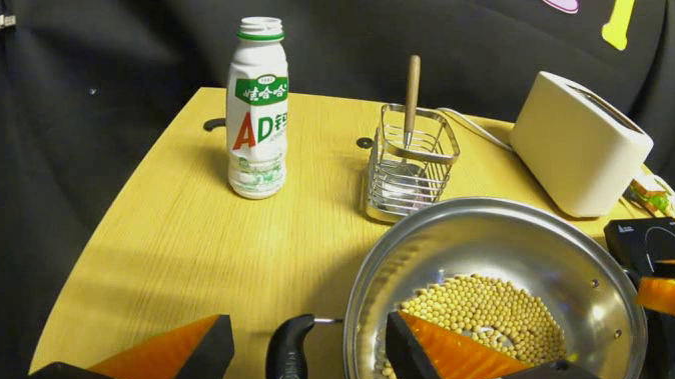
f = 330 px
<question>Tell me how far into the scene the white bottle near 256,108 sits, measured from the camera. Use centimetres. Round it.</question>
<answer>Roughly 26 cm.</answer>
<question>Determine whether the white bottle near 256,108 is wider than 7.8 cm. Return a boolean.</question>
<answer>false</answer>
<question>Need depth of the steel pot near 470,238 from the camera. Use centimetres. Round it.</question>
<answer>Maybe 26 cm.</answer>
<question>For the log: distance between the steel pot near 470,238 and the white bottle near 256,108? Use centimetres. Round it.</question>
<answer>About 23 cm.</answer>
